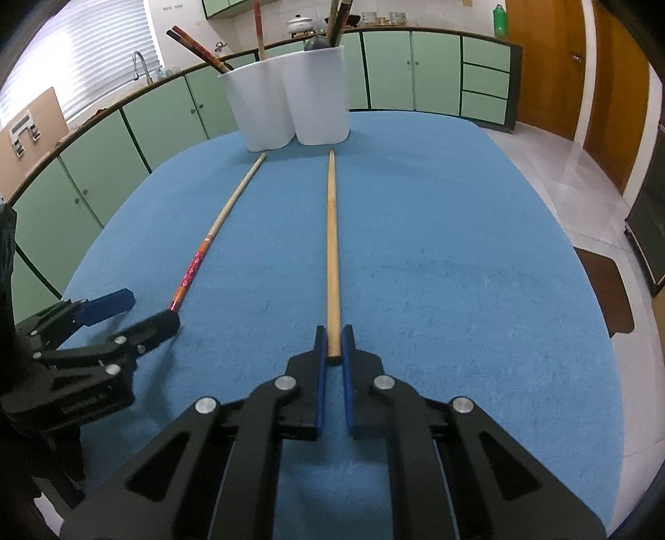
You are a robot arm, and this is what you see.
Tell me if the spot at pixel (331, 198) is nearer to the camera than 40 cm. -> yes
Using depth, how far is the spot at pixel (430, 360) from the spot at pixel (230, 265) in cm? Round it. -> 14 cm
How far away does the spot at pixel (456, 175) sit from the point where this was shot in cm? Round it. -> 21 cm
Is the spot at pixel (356, 376) less than 10 cm out from the lens? -> yes
Which of these is closer to the viewer: the spot at pixel (430, 360) or the spot at pixel (460, 188)? -> the spot at pixel (430, 360)
As seen in the photo, which lies farther from the camera: the spot at pixel (465, 136) or the spot at pixel (230, 265)? -> the spot at pixel (465, 136)
